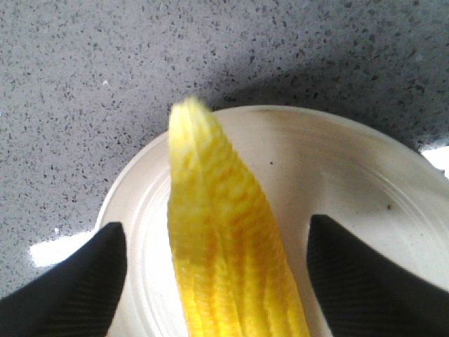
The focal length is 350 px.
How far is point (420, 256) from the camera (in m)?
0.153
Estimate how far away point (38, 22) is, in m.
0.219
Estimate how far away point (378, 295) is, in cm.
7.5
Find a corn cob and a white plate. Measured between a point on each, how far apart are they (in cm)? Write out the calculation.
Corn cob: at (224, 246), depth ≈ 12.8 cm
White plate: at (337, 154), depth ≈ 15.3 cm
Difference in the image plane ≈ 6.0 cm
Depth difference = 15.3 - 12.8 = 2.5 cm
Straight-line distance = √(difference in the image plane² + depth difference²) = √(6.0² + 2.5²) = 6.5 cm
